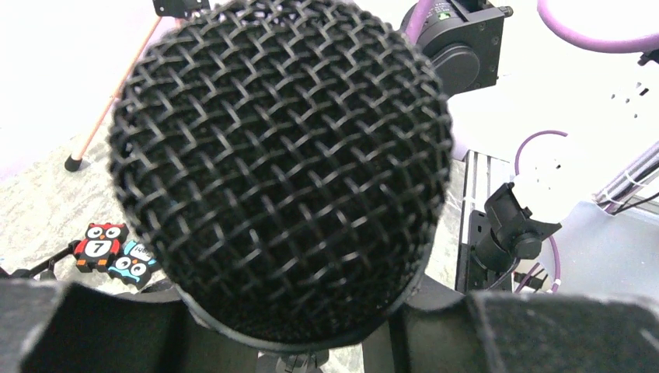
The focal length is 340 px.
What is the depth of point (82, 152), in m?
0.54
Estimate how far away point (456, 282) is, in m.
0.52
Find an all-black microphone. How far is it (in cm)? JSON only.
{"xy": [280, 132], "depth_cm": 5.9}
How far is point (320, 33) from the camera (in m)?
0.07
